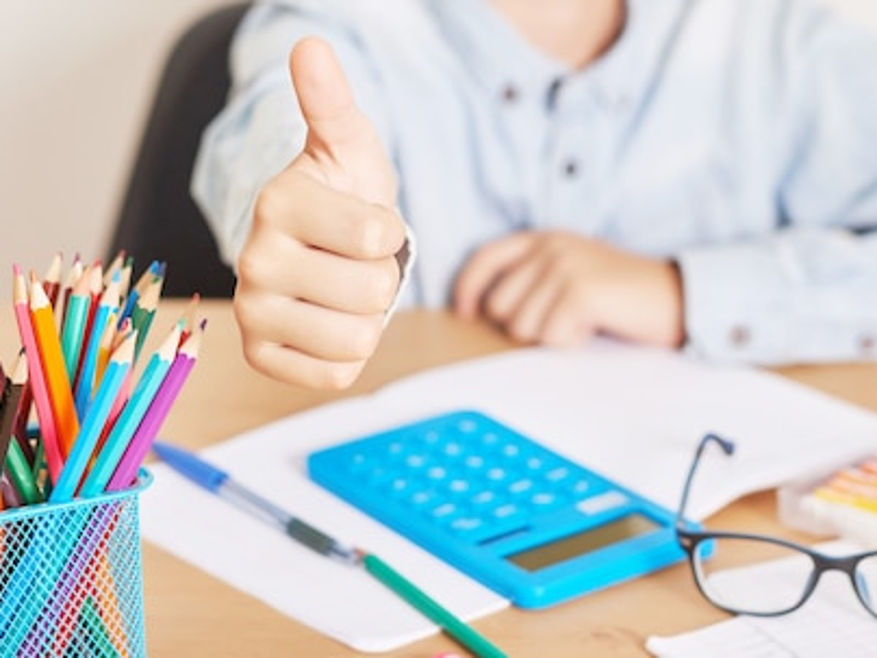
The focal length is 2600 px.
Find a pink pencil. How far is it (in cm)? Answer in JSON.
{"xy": [37, 378], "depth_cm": 95.7}
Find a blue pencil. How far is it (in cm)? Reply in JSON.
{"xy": [131, 415], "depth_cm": 96.2}
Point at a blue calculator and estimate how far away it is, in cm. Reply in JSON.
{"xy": [502, 507], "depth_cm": 118.4}
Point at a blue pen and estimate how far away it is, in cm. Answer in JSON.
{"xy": [252, 502], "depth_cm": 119.5}
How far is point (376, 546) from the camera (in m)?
1.162
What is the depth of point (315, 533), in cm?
115.7
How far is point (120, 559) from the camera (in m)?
0.985
